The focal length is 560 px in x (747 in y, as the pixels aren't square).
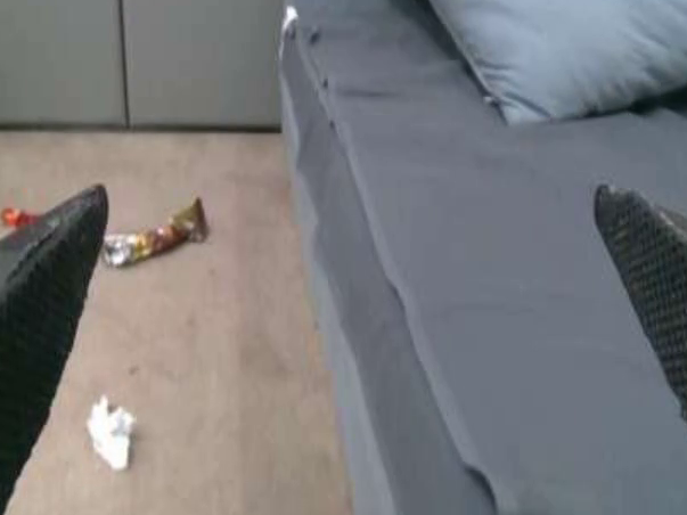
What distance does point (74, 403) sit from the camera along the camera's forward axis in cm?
71.9

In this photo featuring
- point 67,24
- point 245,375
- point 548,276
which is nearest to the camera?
point 548,276

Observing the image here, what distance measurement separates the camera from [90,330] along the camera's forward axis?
0.833 m

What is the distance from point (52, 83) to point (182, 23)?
0.353 m

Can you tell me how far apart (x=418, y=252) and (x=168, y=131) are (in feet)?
3.827

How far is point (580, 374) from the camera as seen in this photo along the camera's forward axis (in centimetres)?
33.2

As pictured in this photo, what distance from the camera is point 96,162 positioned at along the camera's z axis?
1258mm

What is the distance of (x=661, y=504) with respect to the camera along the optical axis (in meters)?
0.273

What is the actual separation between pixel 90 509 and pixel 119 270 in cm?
40.9

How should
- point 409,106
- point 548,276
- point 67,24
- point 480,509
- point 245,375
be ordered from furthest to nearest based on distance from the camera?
1. point 67,24
2. point 245,375
3. point 409,106
4. point 548,276
5. point 480,509

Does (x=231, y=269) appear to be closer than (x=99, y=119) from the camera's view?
Yes

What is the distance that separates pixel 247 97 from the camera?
1460 millimetres

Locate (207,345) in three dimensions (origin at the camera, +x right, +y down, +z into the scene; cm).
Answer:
(-20.3, 9.8, 83.2)

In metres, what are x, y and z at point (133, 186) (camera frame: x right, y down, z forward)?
(-0.458, -0.116, 1.184)

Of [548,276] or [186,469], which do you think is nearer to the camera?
[548,276]

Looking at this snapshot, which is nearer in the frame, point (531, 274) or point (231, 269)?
point (531, 274)

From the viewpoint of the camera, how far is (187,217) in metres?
1.048

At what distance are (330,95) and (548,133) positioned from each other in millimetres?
247

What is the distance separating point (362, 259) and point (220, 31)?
1074 millimetres

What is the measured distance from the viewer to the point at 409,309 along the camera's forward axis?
1.199 feet

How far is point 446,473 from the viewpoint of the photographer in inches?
11.99

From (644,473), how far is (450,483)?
0.091 m

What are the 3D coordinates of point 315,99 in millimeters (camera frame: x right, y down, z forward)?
(-37, -149, 694)
